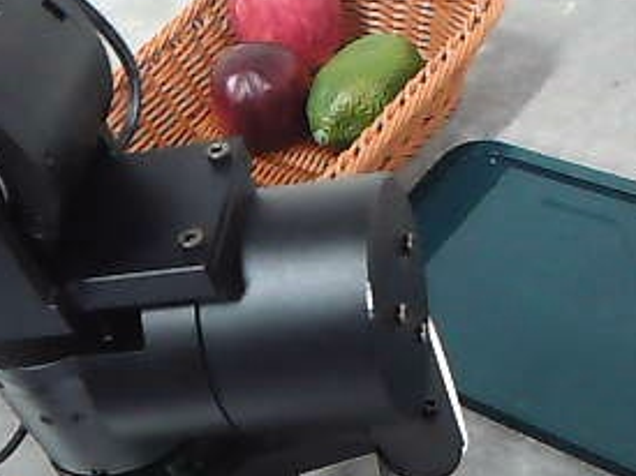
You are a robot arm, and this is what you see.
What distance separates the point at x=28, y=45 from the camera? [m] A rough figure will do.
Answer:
0.23 m
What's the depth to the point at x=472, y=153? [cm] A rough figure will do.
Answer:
60 cm
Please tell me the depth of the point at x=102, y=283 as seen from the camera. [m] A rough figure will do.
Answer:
0.23 m
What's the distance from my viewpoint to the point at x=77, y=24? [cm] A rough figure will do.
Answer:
24 cm
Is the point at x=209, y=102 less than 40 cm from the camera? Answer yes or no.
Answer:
No
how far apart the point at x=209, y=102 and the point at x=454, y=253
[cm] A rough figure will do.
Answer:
21 cm
